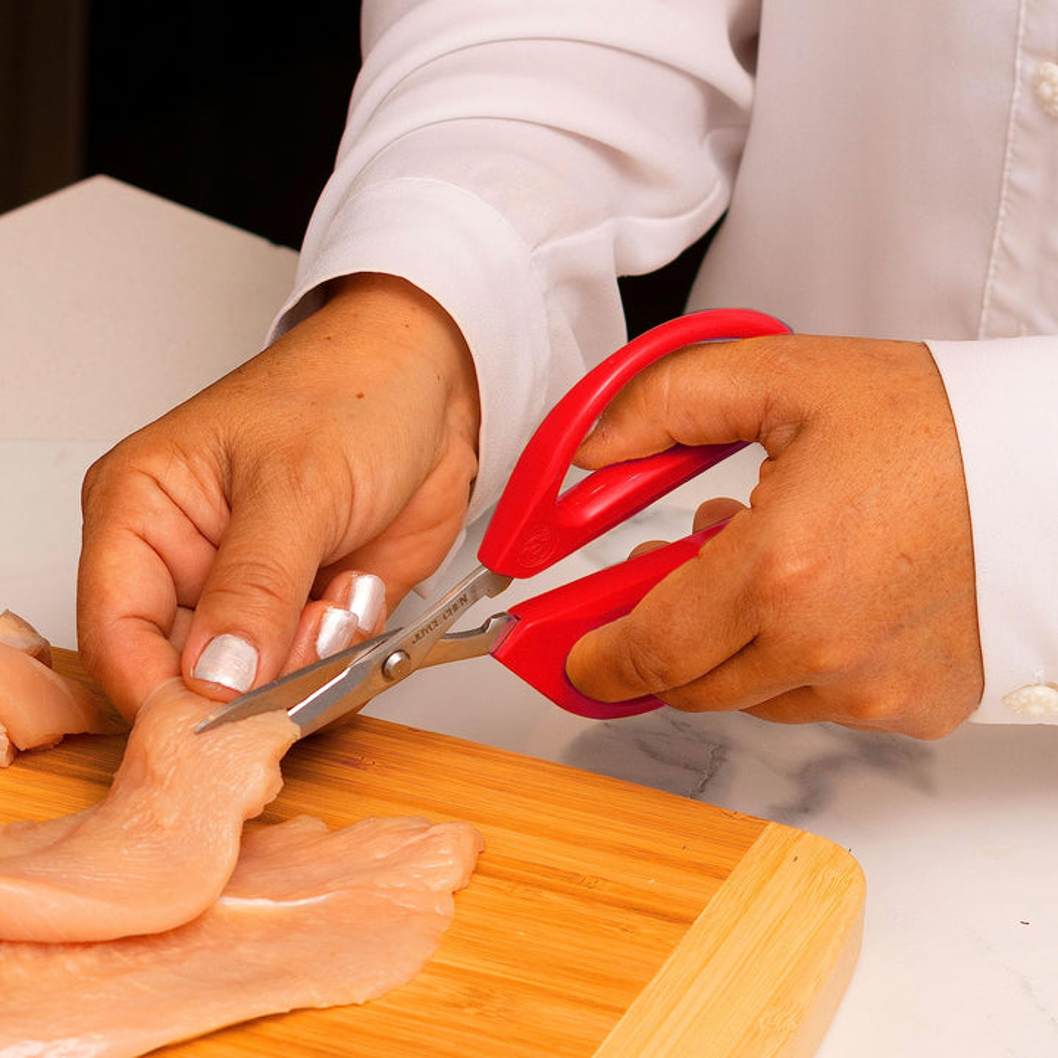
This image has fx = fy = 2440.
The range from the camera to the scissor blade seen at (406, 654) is 20.6 inches.
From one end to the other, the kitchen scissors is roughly 6.2 inches.
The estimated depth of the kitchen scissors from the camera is 21.4 inches.
